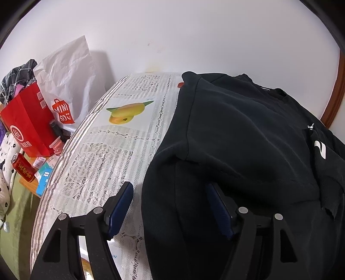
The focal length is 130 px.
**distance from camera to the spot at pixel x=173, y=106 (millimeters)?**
Approx. 223 millimeters

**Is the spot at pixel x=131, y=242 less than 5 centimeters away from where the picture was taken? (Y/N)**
N

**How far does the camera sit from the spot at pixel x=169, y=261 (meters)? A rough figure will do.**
Approx. 0.07 meters

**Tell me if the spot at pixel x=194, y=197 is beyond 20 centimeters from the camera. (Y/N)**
N

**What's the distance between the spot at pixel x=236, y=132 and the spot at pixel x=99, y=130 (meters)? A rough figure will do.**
Approx. 0.19 meters

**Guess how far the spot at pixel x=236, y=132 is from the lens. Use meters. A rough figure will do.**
Approx. 0.15 meters

